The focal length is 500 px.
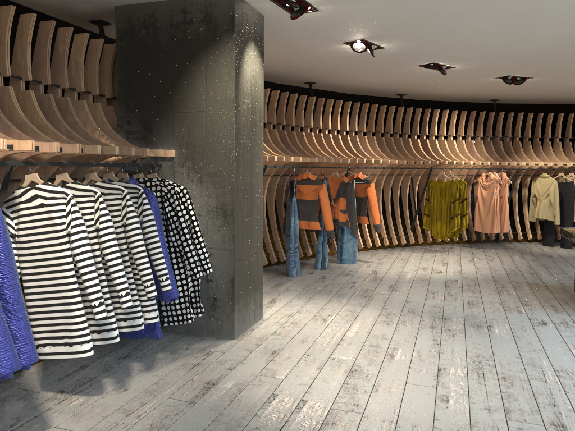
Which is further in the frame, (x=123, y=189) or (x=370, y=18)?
(x=370, y=18)

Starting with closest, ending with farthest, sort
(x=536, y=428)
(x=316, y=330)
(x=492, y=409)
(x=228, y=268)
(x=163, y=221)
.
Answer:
(x=536, y=428), (x=492, y=409), (x=163, y=221), (x=228, y=268), (x=316, y=330)

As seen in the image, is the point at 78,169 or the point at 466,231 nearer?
the point at 78,169

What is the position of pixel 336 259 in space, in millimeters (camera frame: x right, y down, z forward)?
(765, 819, 7747)

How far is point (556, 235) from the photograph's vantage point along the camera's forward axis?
10.9 m

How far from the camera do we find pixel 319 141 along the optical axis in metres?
7.84

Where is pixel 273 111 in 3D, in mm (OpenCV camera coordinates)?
(-204, -1362, 7095)

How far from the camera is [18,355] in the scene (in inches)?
94.2

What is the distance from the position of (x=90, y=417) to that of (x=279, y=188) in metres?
4.88

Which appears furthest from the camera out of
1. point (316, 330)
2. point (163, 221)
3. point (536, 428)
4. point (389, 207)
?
point (389, 207)

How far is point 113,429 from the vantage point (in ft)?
8.79

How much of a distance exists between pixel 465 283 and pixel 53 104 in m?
4.99

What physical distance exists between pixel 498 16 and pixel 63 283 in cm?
414

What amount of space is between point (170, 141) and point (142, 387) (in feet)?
6.42

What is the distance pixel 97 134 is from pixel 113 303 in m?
1.52

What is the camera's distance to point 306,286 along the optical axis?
5963mm

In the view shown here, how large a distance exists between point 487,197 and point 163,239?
684cm

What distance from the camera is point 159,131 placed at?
13.7 ft

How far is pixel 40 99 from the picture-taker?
3.83m

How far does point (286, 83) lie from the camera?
8077 millimetres

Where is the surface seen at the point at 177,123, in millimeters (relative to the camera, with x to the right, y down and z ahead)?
(-909, -689, 4122)

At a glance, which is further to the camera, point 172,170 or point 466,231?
point 466,231

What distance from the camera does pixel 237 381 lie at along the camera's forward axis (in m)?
3.30
